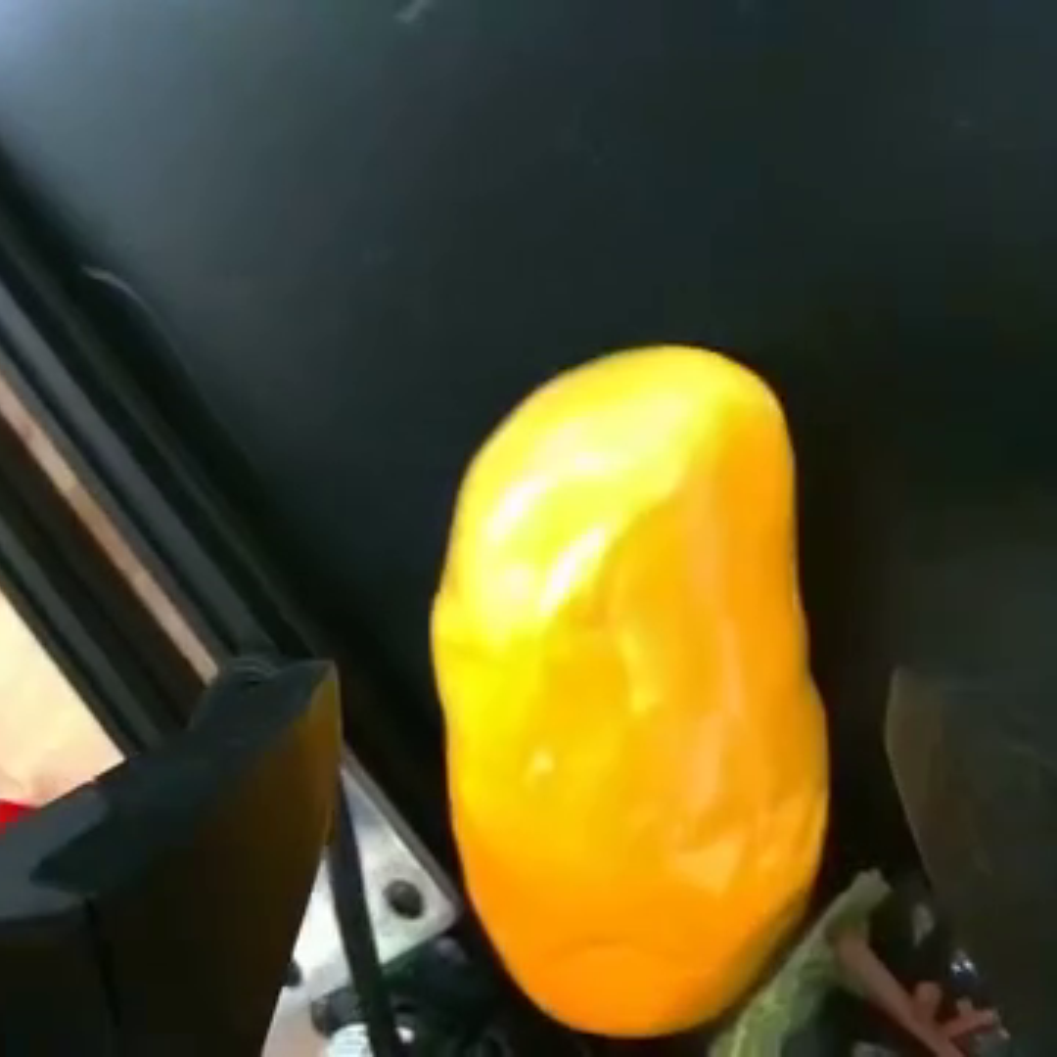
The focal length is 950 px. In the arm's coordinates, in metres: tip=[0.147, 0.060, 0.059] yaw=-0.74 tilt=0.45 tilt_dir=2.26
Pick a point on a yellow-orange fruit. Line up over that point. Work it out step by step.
Yellow-orange fruit: pixel (632, 682)
Going straight down, the gripper lands at: (684, 629)
Gap right in the picture ≈ -0.006 m
Gap up in the picture ≈ -0.008 m
Picture right, in the arm's axes = (cos(yaw), sin(yaw)) = (cos(-0.74), sin(-0.74)) = (0.738, -0.674)
Picture up, in the arm's axes = (-sin(yaw), cos(yaw)) = (0.674, 0.738)
Move = gap right × picture right + gap up × picture up = -0.006 × (0.738, -0.674) + (-0.008) × (0.674, 0.738) = (-0.010, -0.002) m
New position = tip + move = (0.147, 0.060) + (-0.010, -0.002) = (0.137, 0.058) m
Distance to move = √((-0.010)² + (-0.002)²) = 0.010 m
Lined up before moving (within 0.02 m)? 0.010 < 0.02, so yes
